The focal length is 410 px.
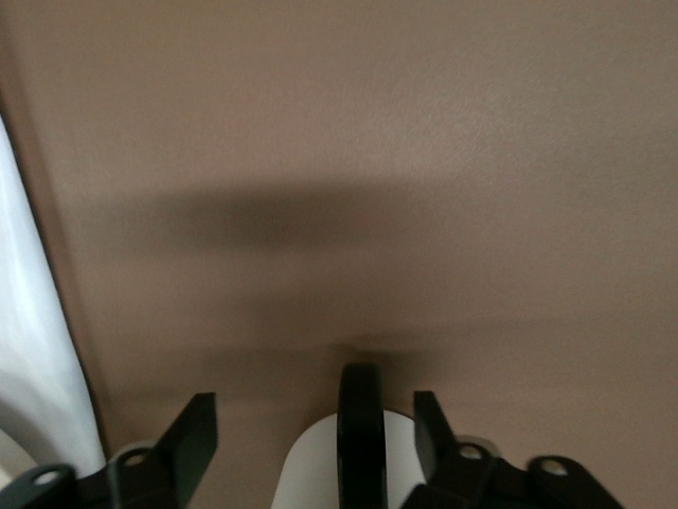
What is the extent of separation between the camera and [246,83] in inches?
7.37

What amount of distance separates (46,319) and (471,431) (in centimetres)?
22.6

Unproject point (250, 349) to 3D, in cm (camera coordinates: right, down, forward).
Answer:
(-4.7, 4.8, 21.0)

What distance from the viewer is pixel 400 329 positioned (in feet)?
0.67

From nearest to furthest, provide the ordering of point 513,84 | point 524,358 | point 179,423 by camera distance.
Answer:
point 179,423, point 513,84, point 524,358

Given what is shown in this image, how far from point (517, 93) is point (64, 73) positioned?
0.688ft

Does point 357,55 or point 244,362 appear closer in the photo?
point 357,55

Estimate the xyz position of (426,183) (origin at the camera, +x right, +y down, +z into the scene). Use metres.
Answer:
(0.039, -0.034, 0.191)

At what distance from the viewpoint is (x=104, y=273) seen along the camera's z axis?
0.21 metres

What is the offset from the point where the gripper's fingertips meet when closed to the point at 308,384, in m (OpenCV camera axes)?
(-0.006, 0.006, 0.048)

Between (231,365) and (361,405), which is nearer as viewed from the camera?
(361,405)

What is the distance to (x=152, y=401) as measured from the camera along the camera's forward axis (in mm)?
218

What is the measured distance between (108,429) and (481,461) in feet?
0.68

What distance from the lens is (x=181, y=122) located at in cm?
19.2

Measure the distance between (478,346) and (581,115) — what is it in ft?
0.38

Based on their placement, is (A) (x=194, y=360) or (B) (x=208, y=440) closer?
(B) (x=208, y=440)

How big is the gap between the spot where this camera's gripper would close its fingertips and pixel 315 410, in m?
0.06

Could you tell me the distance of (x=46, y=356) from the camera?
210mm

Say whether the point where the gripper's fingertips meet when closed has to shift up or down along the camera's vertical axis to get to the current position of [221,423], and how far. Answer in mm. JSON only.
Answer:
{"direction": "down", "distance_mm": 30}

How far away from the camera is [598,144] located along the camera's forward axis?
0.18 metres

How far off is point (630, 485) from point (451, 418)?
0.10m

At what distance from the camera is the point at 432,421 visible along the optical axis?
128mm

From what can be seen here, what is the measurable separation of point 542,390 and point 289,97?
0.621 feet

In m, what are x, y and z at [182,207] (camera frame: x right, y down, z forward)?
(-0.077, -0.024, 0.199)

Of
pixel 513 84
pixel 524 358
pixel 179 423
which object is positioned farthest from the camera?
pixel 524 358

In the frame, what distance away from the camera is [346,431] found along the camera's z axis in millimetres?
142

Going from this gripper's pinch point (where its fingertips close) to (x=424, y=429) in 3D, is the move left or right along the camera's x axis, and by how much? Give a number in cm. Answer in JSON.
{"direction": "right", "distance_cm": 3.7}
